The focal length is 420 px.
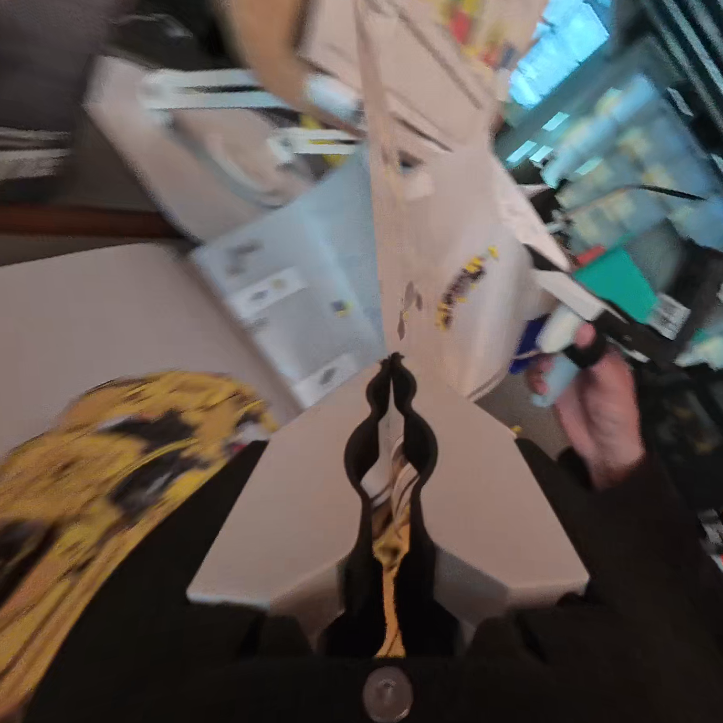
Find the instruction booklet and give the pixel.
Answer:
(439, 234)

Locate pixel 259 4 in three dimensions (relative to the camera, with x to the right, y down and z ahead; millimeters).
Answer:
(-38, -138, 186)

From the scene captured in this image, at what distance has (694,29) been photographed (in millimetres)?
4717

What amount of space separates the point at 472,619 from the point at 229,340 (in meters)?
0.208

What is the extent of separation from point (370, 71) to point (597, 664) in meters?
0.206

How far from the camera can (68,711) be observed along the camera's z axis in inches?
2.00

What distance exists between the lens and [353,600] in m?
0.070

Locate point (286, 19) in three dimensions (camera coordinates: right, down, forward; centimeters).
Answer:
(-3.0, -14.2, 19.9)

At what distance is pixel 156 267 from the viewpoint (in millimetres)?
235

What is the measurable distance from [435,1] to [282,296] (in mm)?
194

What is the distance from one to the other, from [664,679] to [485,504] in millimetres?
35

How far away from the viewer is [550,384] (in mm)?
392

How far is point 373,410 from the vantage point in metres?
0.106

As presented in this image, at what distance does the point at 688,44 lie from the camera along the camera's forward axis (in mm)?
4800

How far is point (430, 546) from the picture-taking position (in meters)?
0.068
